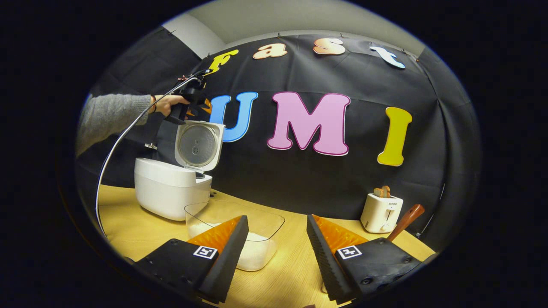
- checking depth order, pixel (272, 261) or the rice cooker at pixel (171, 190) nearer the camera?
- pixel (272, 261)
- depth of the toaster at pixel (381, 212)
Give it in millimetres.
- approx. 338 millimetres
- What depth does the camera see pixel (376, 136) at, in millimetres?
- approx. 471 millimetres
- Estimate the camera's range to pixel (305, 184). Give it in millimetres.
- approx. 598 millimetres
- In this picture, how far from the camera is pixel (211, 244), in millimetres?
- approx. 80 millimetres
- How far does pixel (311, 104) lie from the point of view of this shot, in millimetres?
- approx. 552 millimetres
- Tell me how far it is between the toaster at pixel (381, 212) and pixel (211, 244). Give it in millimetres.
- approx. 511 millimetres
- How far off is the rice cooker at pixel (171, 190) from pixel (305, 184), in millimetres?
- approx. 523 millimetres
